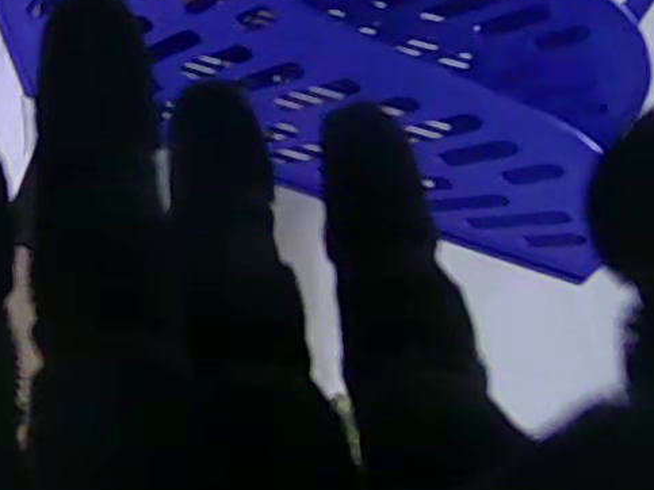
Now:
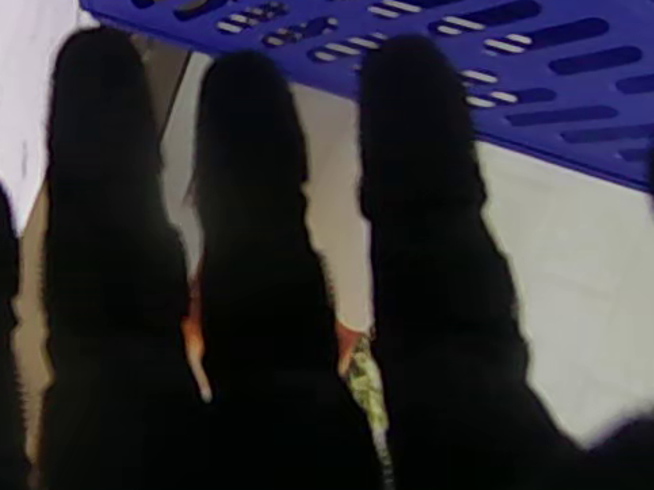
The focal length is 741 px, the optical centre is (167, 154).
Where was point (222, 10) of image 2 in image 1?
hidden
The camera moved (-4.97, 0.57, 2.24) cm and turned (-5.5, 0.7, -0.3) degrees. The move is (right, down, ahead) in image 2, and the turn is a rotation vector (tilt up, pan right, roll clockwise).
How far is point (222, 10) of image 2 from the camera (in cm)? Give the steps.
Same point in image 1: hidden, so can't triangulate
Depth by eye ~ 35.0 cm
